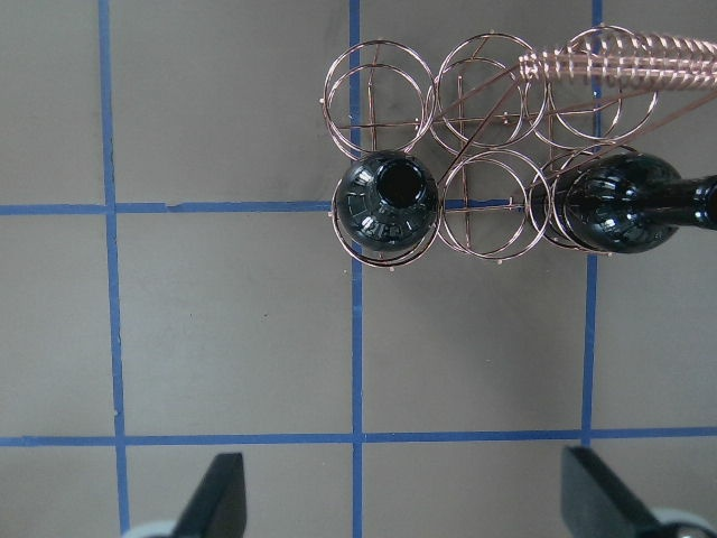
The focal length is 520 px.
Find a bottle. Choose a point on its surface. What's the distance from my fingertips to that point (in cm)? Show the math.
Where the fingertips would meet: pixel (400, 460), depth ≈ 16.0 cm
Bottle: pixel (387, 195), depth ≈ 26.3 cm
Forward = object depth − fingertip depth = 26.3 − 16.0 = 10.3 cm
Right of the fingertips ≈ 0.0 cm
Down from the fingertips ≈ -9.6 cm
Distance = √(forward² + right² + down²) = √(10.3² + 0.0² + (-9.6)²) = 14.1 cm
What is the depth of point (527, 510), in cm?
54.9
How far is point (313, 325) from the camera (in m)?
0.529
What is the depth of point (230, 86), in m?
0.507
